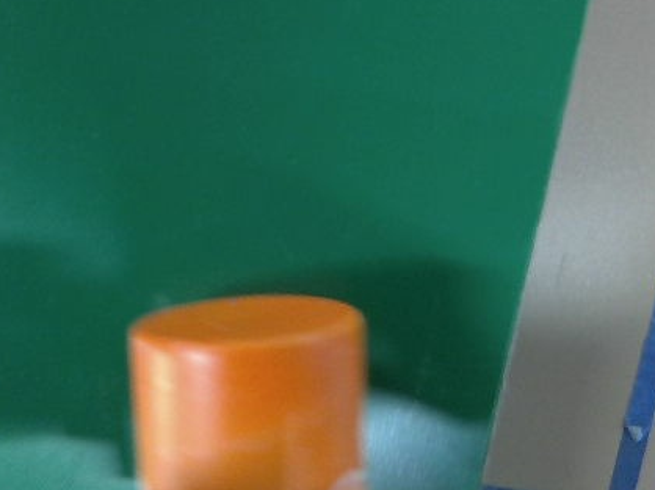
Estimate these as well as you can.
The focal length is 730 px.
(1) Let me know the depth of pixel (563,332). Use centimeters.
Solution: I'd estimate 25.3 centimeters.
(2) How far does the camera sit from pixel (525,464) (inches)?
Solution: The camera is 10.1 inches from pixel (525,464).
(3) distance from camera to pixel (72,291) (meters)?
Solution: It's 0.154 meters away.
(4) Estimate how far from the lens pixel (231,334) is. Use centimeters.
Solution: It's roughly 13.1 centimeters from the lens.
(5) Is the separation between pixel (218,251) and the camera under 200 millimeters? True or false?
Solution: True
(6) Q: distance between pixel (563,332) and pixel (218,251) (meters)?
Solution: Best guess: 0.144 meters.
